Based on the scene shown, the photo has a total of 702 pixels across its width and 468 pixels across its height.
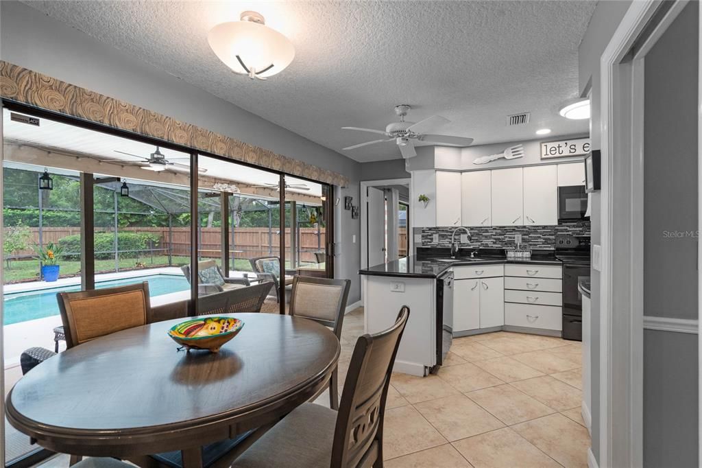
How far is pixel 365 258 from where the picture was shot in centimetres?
585

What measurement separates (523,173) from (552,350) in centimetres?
223

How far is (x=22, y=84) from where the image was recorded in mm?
1723

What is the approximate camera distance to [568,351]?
11.8 feet

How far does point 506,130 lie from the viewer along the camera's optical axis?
4070mm

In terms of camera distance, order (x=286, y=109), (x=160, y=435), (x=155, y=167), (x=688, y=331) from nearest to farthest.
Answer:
(x=160, y=435), (x=688, y=331), (x=155, y=167), (x=286, y=109)

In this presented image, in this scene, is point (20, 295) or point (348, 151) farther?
point (348, 151)

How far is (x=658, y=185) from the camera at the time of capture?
1504mm

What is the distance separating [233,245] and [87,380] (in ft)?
7.68

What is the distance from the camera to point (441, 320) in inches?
120

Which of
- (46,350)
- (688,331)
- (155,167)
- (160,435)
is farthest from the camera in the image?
(155,167)

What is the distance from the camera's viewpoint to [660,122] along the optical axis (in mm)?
1503

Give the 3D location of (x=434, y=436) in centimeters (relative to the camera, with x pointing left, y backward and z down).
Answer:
(-51, -214, 124)

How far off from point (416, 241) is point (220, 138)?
10.1 feet

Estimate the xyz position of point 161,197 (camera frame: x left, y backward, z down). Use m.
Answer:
(1.51, -2.78, -0.29)

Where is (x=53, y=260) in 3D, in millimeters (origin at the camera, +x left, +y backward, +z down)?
(1784, -2086, 158)

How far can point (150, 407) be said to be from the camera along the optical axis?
999 mm

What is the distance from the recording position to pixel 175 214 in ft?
9.41

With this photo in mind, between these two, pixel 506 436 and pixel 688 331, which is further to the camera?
pixel 506 436

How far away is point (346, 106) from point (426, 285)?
1808 millimetres

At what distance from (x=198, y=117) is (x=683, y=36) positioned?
9.79 ft

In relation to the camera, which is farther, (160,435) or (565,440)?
(565,440)

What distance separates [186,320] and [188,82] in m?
1.87
